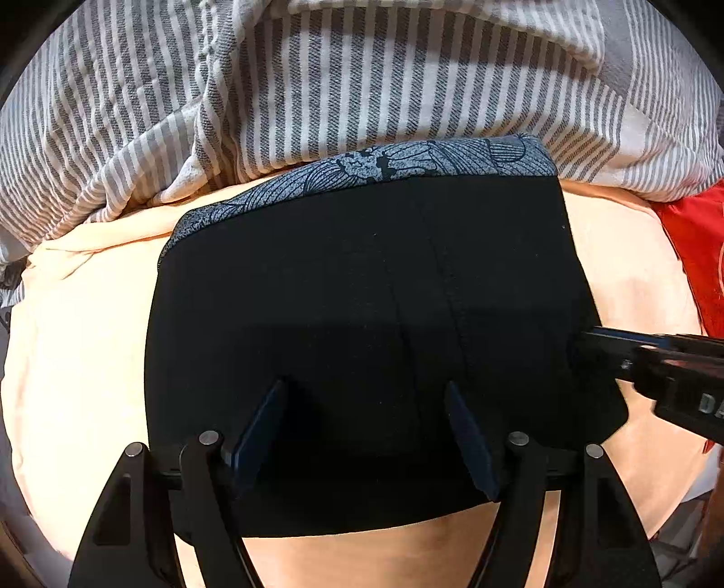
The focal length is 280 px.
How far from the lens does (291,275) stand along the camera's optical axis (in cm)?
14.1

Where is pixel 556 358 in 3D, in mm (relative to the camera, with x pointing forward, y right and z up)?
(120, 102, -27)

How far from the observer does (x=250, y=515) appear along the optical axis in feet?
0.33

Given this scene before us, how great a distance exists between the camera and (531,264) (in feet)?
0.45

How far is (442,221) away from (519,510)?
13.8 cm

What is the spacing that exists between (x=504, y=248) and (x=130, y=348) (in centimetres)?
27.7

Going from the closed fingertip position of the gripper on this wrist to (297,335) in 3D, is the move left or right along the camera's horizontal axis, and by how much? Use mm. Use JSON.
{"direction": "left", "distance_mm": 32}

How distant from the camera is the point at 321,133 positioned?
0.17 metres

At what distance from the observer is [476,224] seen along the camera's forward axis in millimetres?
143

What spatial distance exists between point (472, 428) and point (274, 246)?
130mm

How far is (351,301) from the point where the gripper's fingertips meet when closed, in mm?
38

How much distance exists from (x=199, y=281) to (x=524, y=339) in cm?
18.4

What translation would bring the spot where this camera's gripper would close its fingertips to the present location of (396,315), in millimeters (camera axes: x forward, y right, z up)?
(2, 16, 31)

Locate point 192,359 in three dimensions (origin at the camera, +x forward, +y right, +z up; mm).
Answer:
(132, -95, -29)

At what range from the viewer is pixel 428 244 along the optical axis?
141 millimetres

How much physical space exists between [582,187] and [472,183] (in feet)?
0.56

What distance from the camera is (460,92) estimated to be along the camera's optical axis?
0.14 meters

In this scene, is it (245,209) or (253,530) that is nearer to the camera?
(253,530)

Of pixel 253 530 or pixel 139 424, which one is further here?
pixel 139 424

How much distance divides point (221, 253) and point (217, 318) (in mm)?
40

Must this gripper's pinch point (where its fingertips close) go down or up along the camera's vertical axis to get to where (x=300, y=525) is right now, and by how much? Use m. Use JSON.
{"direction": "down", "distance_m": 0.070}

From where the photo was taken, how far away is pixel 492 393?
0.12 meters

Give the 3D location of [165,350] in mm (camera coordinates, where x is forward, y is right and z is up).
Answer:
(135, -119, -26)

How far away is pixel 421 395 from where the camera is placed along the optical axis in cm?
12.0
